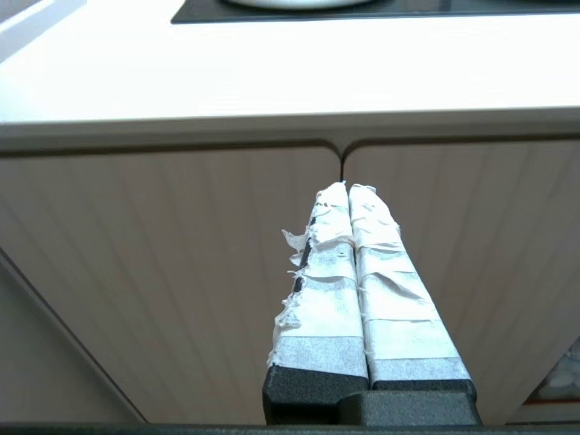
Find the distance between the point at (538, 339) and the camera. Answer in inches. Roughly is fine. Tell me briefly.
It's roughly 25 in from the lens.
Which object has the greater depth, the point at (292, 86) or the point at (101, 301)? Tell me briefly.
It's the point at (101, 301).
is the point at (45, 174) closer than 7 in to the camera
Nope.
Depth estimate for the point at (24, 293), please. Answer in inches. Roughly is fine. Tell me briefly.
Its depth is about 24 in.
